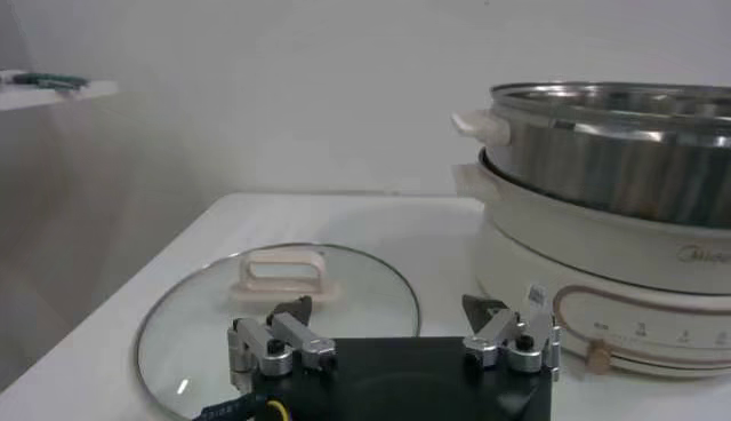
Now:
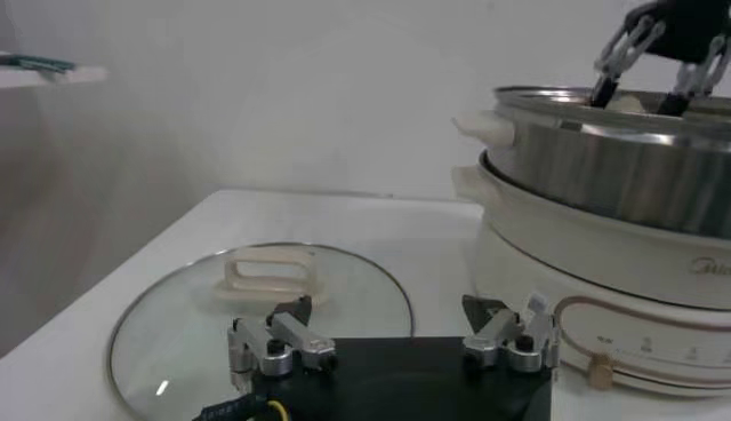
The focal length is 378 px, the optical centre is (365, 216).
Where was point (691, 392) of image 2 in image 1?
[687, 374]
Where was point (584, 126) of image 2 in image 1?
[576, 125]
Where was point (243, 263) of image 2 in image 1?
[257, 265]
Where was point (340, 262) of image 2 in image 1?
[349, 260]
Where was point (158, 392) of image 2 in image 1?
[178, 391]
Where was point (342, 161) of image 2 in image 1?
[346, 162]
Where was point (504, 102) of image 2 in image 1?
[500, 102]
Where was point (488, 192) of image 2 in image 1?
[487, 189]
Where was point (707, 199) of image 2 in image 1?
[693, 191]
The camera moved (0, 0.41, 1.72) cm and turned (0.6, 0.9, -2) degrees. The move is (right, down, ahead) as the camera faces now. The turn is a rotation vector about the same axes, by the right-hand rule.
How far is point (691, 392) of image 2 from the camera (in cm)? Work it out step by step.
Same point in image 1: (687, 374)
Lens distortion: small
Corrected for the turn = (687, 374) rotated by (-0.6, -0.9, 2) degrees = (673, 388)
Disparity in x = 673 - 691 = -18 px
Pixels from centre = 673 - 365 = 308 px
Depth = (focal length * move right - pixels from centre * move ahead) / disparity = (378 * 0 - 308 * 1.72) / (-18) = (0 - 529.76) / (-18) = -529.76 / (-18) = 29.4 cm
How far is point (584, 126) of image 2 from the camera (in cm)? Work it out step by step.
Same point in image 1: (576, 125)
Lens distortion: small
Corrected for the turn = (576, 125) rotated by (-0.6, -0.9, 2) degrees = (571, 137)
Disparity in x = 571 - 584 = -13 px
Pixels from centre = 571 - 365 = 206 px
Depth = (focal length * move right - pixels from centre * move ahead) / disparity = (378 * 0 - 206 * 1.72) / (-13) = (0 - 354.32) / (-13) = -354.32 / (-13) = 27.3 cm
